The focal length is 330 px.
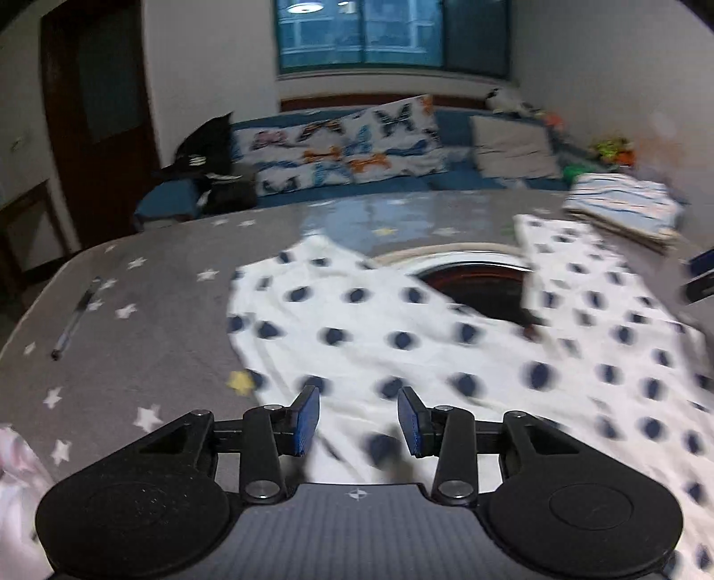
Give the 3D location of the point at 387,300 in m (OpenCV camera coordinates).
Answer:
(0.023, -0.012, 0.280)

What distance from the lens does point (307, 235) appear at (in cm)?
38.9

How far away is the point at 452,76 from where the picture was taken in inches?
82.64

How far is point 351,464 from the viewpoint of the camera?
0.536 ft

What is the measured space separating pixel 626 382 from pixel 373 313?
21.5 cm

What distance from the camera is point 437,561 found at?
0.139ft

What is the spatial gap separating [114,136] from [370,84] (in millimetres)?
1885

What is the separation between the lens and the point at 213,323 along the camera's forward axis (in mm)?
266

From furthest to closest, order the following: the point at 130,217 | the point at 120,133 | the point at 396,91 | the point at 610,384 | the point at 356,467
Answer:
1. the point at 396,91
2. the point at 130,217
3. the point at 120,133
4. the point at 610,384
5. the point at 356,467

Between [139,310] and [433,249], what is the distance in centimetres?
31.7

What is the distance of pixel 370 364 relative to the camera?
0.226m

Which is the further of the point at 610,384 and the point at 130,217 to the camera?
the point at 130,217

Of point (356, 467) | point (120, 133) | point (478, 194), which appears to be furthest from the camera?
point (120, 133)

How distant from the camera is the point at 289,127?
154.0 centimetres

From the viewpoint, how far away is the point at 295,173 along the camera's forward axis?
4.950 ft

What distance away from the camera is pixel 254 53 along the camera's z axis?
1.385 m

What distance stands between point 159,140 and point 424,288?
6.755ft

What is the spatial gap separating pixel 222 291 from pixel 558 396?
0.976 ft

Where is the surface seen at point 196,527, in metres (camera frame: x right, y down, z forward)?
(-0.029, 0.038, 0.045)

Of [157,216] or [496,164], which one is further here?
[496,164]

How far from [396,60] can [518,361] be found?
9.259ft

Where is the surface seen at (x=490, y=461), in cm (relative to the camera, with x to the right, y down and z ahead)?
(6.9, 7.8, 15.6)

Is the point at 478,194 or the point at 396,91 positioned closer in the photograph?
the point at 478,194
